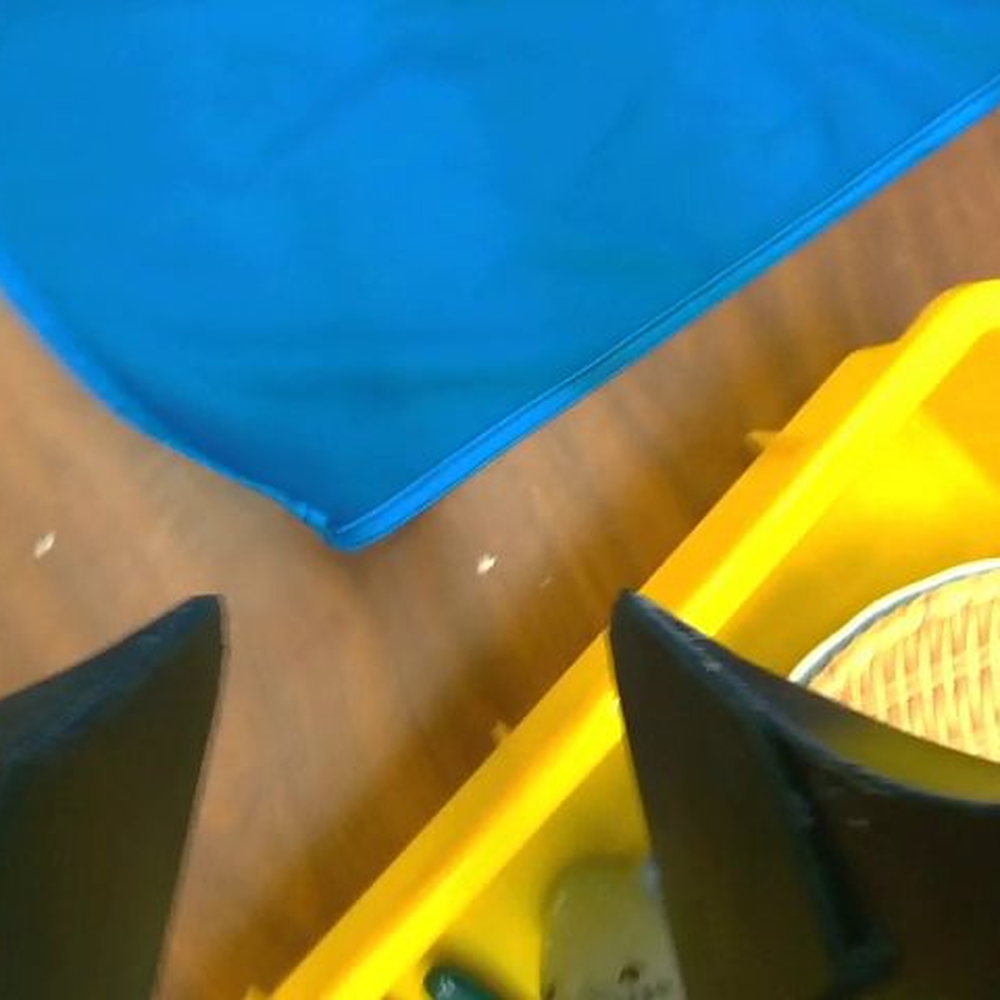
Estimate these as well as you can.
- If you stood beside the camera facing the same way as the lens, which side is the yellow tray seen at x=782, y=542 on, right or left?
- right
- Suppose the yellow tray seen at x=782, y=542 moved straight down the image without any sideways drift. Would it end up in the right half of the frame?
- yes
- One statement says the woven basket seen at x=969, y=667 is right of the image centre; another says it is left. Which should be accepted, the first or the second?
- the first
